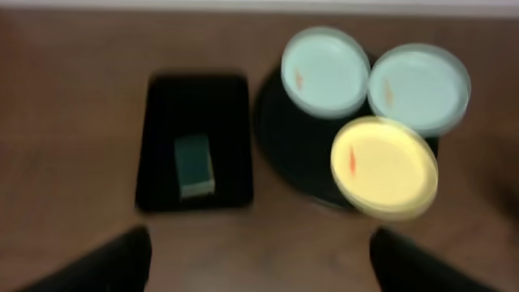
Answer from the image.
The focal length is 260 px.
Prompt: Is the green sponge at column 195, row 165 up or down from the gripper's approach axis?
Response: down

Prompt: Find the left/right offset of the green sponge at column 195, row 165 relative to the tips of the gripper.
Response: left: 12.1 cm

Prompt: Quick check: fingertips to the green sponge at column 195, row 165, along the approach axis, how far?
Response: 34.2 cm

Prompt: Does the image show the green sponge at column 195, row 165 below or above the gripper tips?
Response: above

